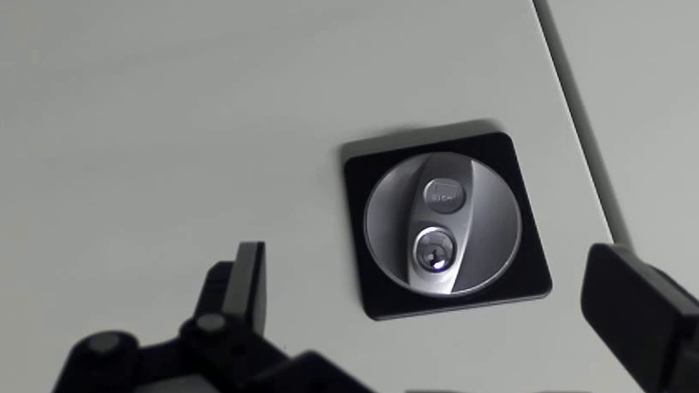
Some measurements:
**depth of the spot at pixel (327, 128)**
Approximately 32.3 cm.

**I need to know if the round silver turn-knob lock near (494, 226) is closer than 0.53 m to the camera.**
Yes.

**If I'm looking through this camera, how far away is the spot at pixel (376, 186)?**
Approximately 30.3 cm.

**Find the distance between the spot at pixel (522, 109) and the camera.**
Approximately 31.4 cm.

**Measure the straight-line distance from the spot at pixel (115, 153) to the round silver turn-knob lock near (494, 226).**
Approximately 21.2 cm.

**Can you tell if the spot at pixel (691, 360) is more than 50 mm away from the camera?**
Yes.

